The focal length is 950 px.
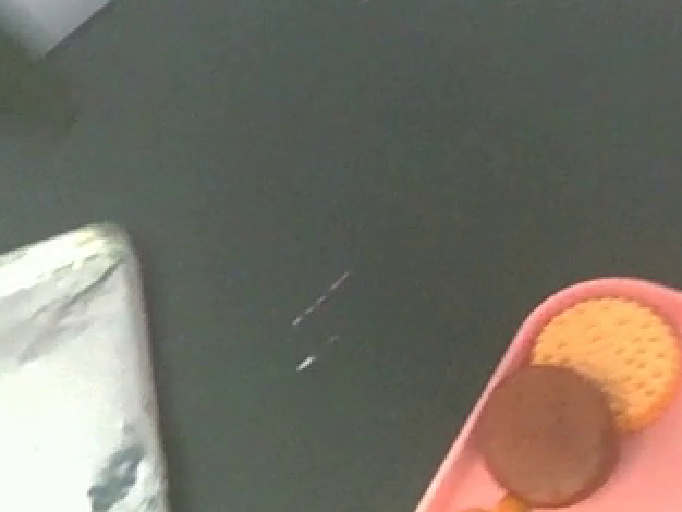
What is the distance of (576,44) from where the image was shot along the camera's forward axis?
42.7 cm

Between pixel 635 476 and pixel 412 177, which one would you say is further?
pixel 412 177

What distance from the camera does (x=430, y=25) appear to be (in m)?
0.464

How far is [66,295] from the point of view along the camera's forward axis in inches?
16.49

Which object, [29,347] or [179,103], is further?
[179,103]

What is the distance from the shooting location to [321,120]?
44.4 cm

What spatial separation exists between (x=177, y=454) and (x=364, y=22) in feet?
0.794

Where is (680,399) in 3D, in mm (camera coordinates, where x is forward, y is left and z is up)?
(310, -111, -47)

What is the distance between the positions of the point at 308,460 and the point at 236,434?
0.032 m

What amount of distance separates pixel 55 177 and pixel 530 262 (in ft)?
0.810

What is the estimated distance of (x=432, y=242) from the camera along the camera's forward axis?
38.1cm

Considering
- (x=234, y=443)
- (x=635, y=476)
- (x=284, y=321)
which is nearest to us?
(x=635, y=476)

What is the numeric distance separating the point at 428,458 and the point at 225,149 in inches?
7.60

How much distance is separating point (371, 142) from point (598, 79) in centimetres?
10.3

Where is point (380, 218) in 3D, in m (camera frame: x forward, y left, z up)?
(0.397, -0.017, 0.016)

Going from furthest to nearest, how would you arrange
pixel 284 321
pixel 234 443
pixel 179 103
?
pixel 179 103
pixel 284 321
pixel 234 443

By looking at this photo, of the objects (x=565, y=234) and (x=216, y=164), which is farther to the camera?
(x=216, y=164)

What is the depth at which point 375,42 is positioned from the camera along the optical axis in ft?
1.534

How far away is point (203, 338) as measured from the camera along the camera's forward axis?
1.261ft

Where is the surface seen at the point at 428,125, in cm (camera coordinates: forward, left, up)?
(42.2, -3.9, 5.9)

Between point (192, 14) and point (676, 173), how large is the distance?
0.942 feet

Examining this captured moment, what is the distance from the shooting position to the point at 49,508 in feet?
1.159

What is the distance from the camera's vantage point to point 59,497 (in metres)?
0.354
